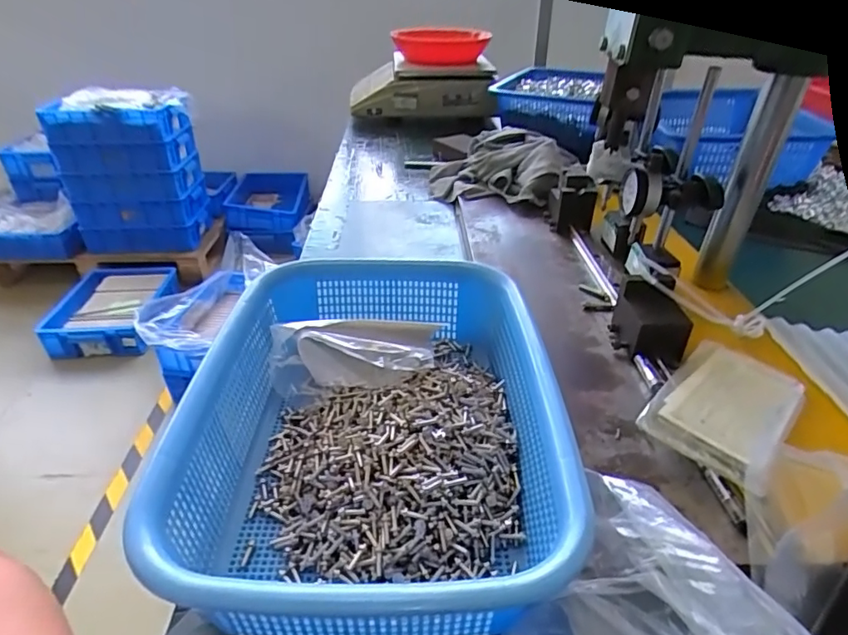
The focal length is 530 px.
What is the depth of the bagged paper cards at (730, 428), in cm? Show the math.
Endpoints: (637, 417), (766, 489)
Physical size ≈ 9.9 cm
Size in pixels = √((766 − 637)² + (489 − 417)²) = 148 px
Depth = focal length × physical size ÷ size in pixels = 530 × 9.9 ÷ 148 = 35.5 cm
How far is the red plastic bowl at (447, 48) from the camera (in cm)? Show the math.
Endpoints: (391, 39), (491, 39)
Physical size ≈ 19.2 cm
Size in pixels = 491 − 391 = 100 px
Depth = focal length × physical size ÷ size in pixels = 530 × 19.2 ÷ 100 = 101.8 cm
